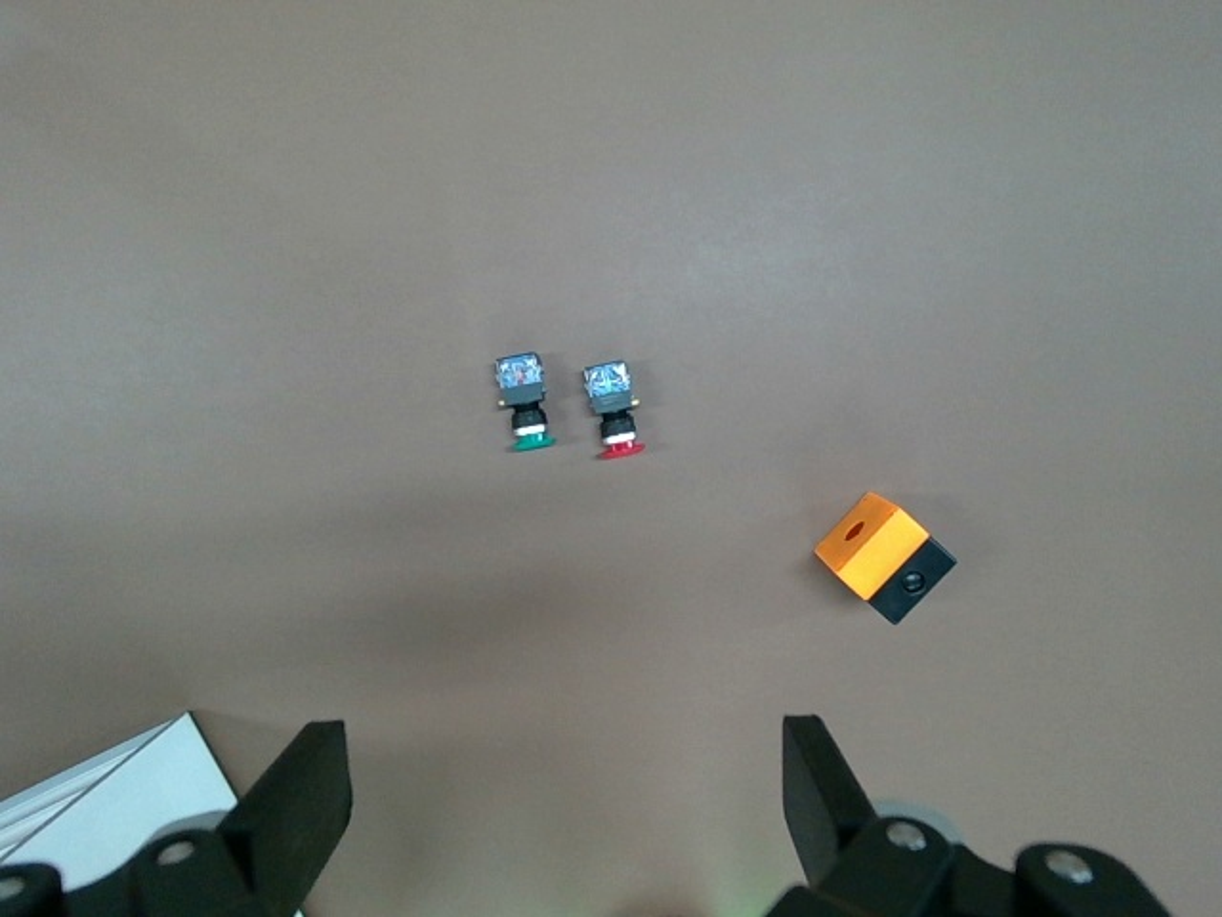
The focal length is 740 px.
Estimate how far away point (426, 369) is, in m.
0.633
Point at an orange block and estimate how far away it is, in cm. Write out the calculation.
Pixel: (871, 543)
Opposite edges: (840, 575), (902, 510)
Apparent size = √((902 − 840)² + (575 − 510)²) = 90 px
Physical size ≈ 6.9 cm
Depth = focal length × physical size ÷ apparent size = 740 × 6.9 ÷ 90 = 56.7 cm
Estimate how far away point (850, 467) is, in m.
0.640
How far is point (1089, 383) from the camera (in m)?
0.625
